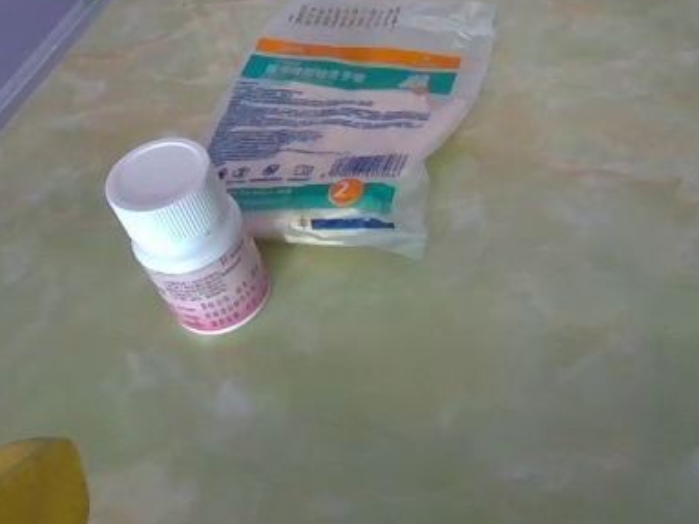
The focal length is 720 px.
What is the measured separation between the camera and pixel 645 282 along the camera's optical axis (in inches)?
7.57

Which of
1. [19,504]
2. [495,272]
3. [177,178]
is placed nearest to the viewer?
[19,504]

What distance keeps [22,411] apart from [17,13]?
0.254m

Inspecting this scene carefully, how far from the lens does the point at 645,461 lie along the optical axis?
0.536 feet

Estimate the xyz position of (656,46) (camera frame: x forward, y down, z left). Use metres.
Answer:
(0.253, -0.081, -0.115)

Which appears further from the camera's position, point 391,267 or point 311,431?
point 391,267

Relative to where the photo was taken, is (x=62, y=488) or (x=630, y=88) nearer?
(x=62, y=488)

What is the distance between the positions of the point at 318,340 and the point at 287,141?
72 millimetres

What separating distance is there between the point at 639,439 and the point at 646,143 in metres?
0.103

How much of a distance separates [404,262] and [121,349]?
0.272ft

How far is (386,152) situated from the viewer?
220 mm

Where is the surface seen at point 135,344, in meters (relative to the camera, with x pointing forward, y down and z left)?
(0.210, 0.022, 0.059)

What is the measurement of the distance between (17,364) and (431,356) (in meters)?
0.116

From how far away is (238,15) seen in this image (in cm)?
30.9

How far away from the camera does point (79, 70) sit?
0.300 metres

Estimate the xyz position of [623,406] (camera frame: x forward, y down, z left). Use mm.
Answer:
(172, 35, -67)

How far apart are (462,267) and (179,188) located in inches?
3.23

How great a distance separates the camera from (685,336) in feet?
0.591

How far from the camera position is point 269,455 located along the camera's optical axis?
7.17 inches

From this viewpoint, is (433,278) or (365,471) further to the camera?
(433,278)

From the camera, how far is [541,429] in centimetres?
17.3

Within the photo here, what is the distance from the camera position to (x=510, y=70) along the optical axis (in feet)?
0.846

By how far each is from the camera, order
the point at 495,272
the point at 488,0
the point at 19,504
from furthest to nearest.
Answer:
the point at 488,0
the point at 495,272
the point at 19,504
